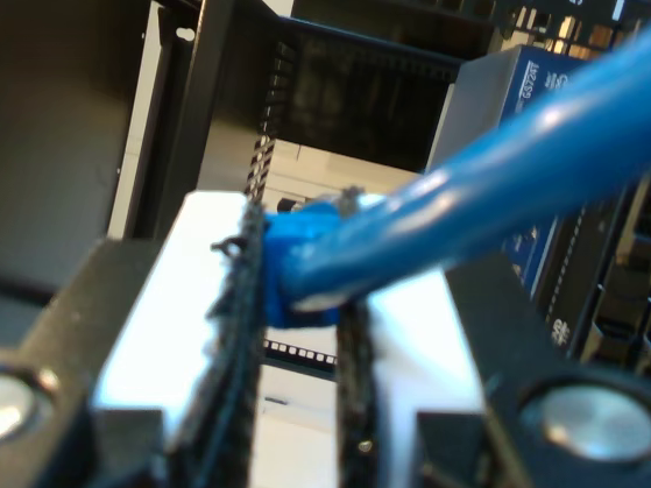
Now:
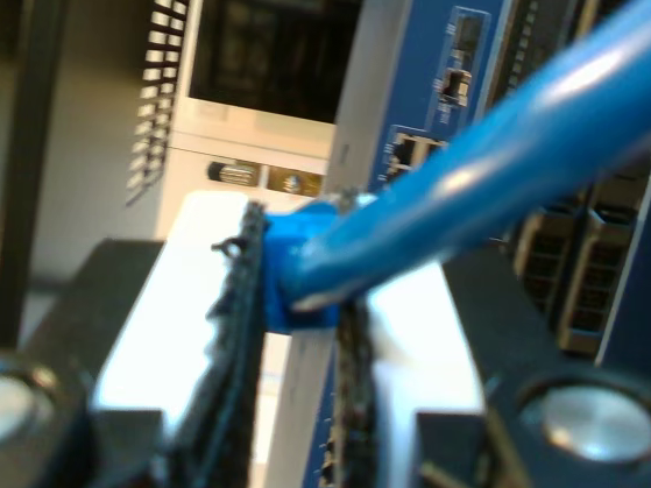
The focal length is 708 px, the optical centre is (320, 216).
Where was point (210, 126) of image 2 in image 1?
[283, 162]
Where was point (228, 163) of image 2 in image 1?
[298, 200]
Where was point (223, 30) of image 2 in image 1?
[300, 73]
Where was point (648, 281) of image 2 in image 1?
out of view
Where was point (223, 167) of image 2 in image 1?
[293, 202]
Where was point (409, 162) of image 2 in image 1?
hidden
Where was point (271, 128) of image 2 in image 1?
[342, 167]
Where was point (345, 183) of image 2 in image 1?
hidden
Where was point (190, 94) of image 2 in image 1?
hidden
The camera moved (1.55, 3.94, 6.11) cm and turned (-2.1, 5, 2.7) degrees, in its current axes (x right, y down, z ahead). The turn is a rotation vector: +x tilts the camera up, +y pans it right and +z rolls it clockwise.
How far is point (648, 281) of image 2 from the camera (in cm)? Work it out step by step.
Same point in image 1: out of view, so can't triangulate
Depth by eye ≈ 34.3 cm
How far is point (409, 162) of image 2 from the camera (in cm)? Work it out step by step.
Same point in image 1: hidden, so can't triangulate
Depth by eye ≈ 33.6 cm
